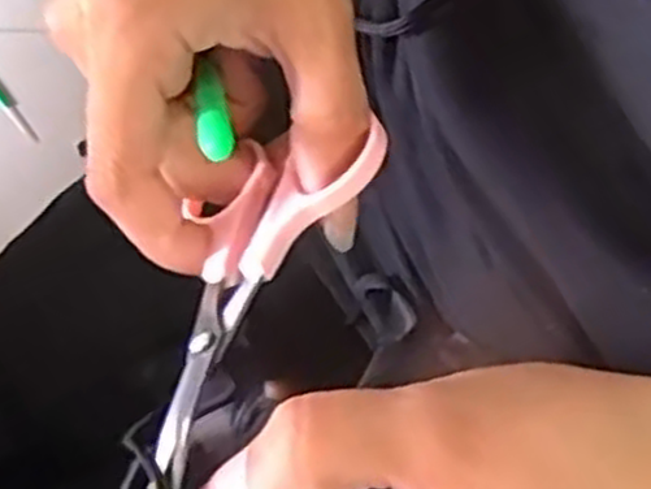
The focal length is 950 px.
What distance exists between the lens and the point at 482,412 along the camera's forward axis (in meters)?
0.20

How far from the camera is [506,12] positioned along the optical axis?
0.977 feet

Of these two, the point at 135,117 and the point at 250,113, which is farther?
the point at 250,113

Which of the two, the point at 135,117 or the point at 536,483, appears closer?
the point at 536,483

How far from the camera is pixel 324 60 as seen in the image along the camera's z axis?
0.25 m

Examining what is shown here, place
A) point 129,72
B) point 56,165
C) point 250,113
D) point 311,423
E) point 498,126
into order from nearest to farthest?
point 311,423 < point 129,72 < point 250,113 < point 498,126 < point 56,165

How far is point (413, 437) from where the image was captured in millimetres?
199

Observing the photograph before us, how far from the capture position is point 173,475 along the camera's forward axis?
21.7 cm

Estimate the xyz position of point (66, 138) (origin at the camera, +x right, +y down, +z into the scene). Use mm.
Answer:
(-291, -122, 1105)

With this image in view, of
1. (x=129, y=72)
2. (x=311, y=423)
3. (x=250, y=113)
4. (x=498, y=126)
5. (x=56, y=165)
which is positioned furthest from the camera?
(x=56, y=165)

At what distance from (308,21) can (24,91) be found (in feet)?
3.11

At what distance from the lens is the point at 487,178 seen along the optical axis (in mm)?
335

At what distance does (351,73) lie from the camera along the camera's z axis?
25.2cm

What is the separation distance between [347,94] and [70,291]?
0.900 feet

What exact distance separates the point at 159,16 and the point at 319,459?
0.11 meters

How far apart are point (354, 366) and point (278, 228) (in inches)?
6.50

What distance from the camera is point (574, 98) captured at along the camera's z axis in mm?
294

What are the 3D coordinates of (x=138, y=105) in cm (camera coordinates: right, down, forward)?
(-4.6, -3.4, 23.8)

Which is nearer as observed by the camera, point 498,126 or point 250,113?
point 250,113

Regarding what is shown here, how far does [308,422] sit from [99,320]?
27.8 cm

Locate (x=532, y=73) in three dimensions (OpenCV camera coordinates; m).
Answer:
(0.067, -0.056, 0.302)

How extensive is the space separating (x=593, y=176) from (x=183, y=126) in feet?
0.43

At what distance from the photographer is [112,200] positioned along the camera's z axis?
240mm
